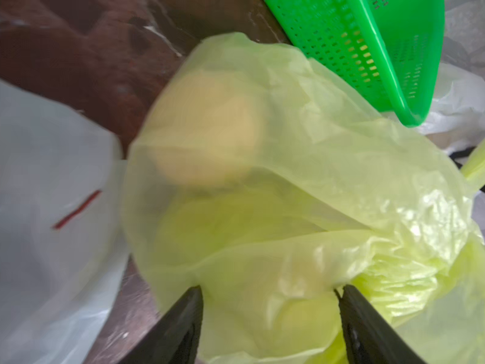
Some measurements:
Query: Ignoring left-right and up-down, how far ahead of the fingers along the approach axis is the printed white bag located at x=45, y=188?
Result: 0.9 in.
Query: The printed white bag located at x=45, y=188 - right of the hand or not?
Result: No.
